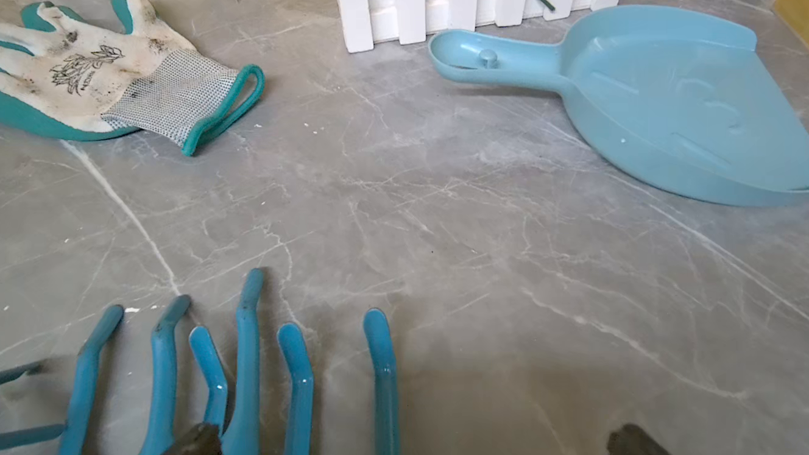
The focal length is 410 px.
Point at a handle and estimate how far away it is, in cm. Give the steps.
Location: (474, 58)
Opposite edges: (428, 52), (559, 67)
Apparent size = √((559 − 428)² + (67 − 52)²) = 132 px
Physical size ≈ 7.3 cm
Distance from the camera = focal length × physical size ÷ apparent size = 410 × 7.3 ÷ 132 = 22.7 cm
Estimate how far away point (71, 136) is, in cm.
24.2
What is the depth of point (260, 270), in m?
0.190
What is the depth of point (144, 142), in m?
0.244
